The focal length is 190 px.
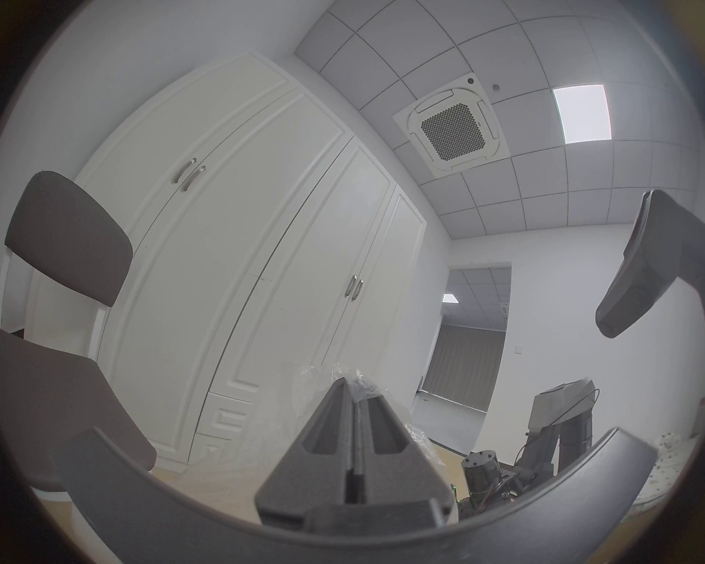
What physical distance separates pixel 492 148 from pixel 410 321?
2.059 m

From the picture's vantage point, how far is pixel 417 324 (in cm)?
225.3

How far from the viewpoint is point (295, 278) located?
713 mm

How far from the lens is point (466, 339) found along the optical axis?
19.978 ft

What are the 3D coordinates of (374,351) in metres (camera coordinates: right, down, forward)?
(0.117, 0.368, 0.987)

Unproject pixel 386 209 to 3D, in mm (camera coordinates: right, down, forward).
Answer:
(196, -424, 1041)

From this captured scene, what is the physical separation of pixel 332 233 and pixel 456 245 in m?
2.751

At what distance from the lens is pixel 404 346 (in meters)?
2.094

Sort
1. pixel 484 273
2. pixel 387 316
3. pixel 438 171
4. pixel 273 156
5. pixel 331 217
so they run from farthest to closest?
pixel 484 273 → pixel 438 171 → pixel 387 316 → pixel 331 217 → pixel 273 156

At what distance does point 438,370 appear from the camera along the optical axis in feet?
19.297

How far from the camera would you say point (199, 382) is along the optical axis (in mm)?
482

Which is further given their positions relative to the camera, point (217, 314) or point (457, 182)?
point (457, 182)

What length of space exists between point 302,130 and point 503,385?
2722 millimetres

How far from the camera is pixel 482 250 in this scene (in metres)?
2.473

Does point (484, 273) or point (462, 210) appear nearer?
point (462, 210)

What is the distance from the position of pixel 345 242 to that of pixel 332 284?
203 millimetres

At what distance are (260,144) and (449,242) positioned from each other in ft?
9.871

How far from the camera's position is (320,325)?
0.783 m

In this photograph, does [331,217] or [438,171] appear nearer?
[331,217]

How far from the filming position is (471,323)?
5.890m

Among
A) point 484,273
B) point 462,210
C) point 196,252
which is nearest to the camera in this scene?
point 196,252

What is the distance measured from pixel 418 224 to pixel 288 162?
91.8cm

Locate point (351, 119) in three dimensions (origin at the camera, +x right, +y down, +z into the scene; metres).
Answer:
(-0.006, -1.680, 1.583)
